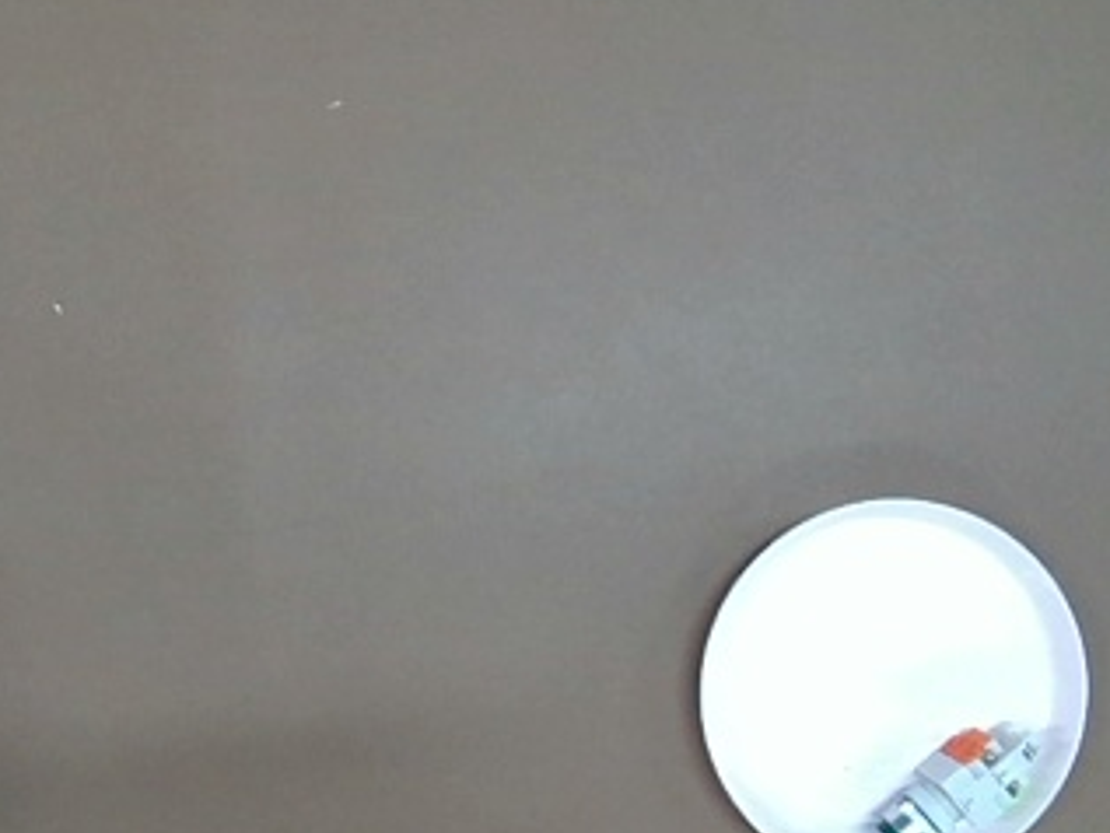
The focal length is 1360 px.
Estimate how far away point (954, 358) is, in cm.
65.3
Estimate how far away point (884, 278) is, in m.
0.653
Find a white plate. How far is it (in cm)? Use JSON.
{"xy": [894, 621], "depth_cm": 65.1}
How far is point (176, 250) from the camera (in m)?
0.660
